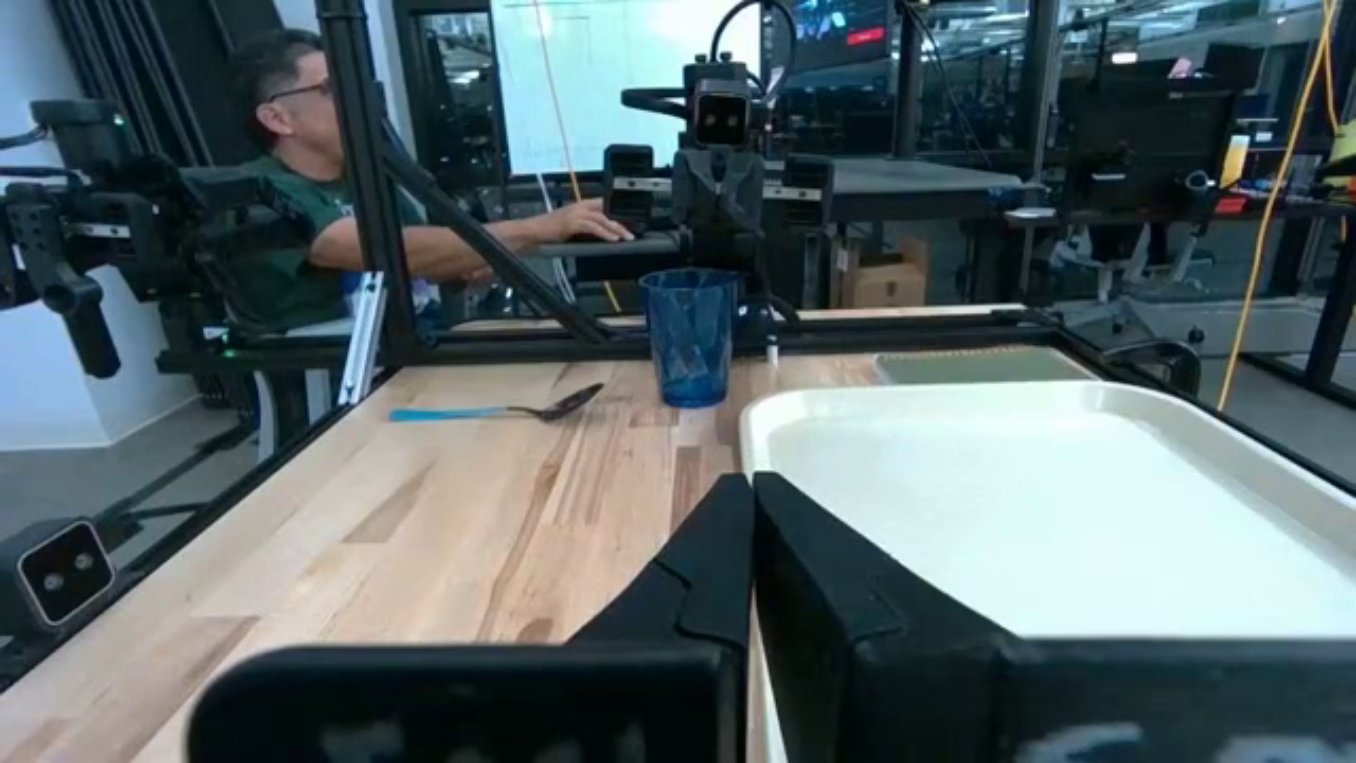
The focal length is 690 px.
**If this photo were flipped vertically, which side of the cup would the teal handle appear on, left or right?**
Left.

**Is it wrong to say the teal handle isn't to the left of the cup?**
Yes.

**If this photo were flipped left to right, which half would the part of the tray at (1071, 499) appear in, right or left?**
Left.

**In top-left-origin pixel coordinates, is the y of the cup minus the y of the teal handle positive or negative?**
Negative.

